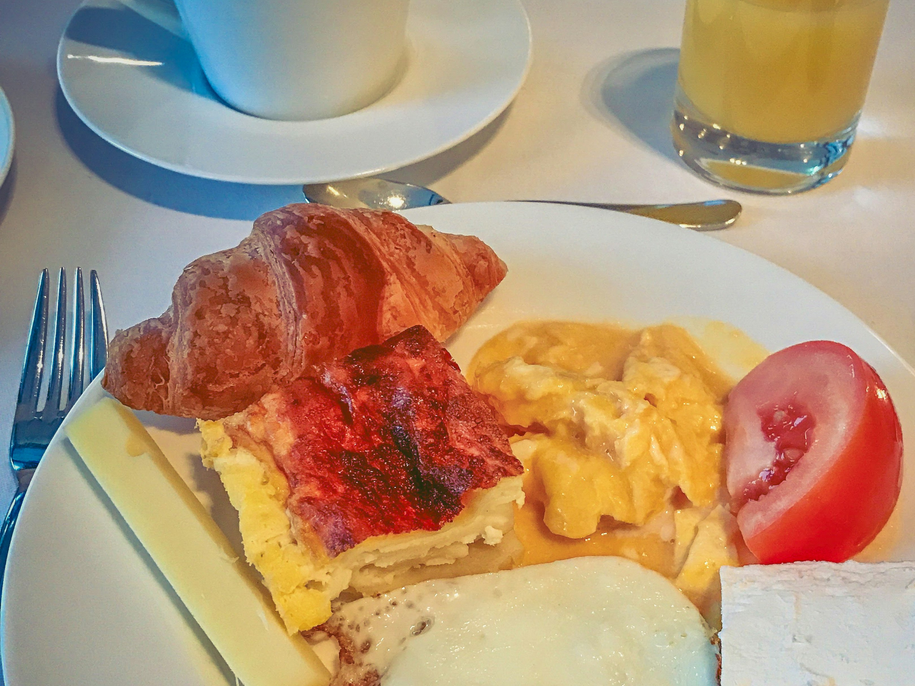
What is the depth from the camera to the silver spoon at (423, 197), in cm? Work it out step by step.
Edges: (304, 188), (738, 216)
Real size across the line of sight ≈ 13.5 cm
Size in pixels = sqrt((738 - 304)^2 + (216 - 188)^2) = 435 px
Focal length ≈ 1160 px
Depth = focal length * real size / size in pixels = 1160 * 13.5 / 435 = 36.0 cm
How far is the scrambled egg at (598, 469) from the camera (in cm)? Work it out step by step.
Edges: (474, 355), (764, 355)
Real size across the line of sight ≈ 7.5 cm
Size in pixels = 764 - 474 = 290 px
Depth = focal length * real size / size in pixels = 1160 * 7.5 / 290 = 30.0 cm
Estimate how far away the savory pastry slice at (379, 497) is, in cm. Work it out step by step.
Edges: (243, 541), (506, 423)
Real size across the line of sight ≈ 6.7 cm
Size in pixels = sqrt((506 - 243)^2 + (541 - 423)^2) = 288 px
Depth = focal length * real size / size in pixels = 1160 * 6.7 / 288 = 27.0 cm
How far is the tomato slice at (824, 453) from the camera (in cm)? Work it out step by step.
Edges: (813, 340), (813, 559)
Real size across the line of sight ≈ 5.2 cm
Size in pixels = 559 - 340 = 219 px
Depth = focal length * real size / size in pixels = 1160 * 5.2 / 219 = 27.5 cm
